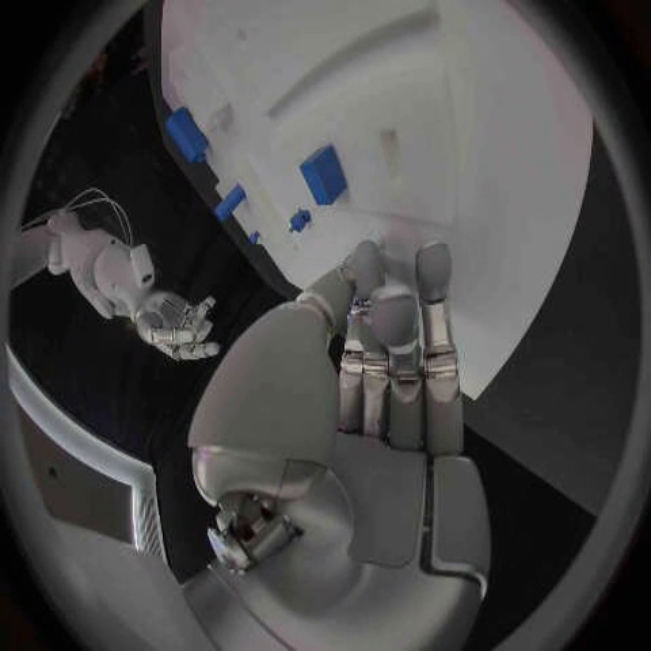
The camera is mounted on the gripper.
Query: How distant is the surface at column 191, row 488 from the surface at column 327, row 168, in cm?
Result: 137.7 cm
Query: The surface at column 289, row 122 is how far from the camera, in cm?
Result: 8.3 cm
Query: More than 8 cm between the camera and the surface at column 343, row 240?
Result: yes
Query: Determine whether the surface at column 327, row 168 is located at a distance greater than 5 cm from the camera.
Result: yes
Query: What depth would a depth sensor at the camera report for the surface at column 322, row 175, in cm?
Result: 8.0 cm
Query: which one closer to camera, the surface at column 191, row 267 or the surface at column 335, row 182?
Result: the surface at column 335, row 182
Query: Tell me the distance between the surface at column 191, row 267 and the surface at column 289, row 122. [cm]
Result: 110.3 cm
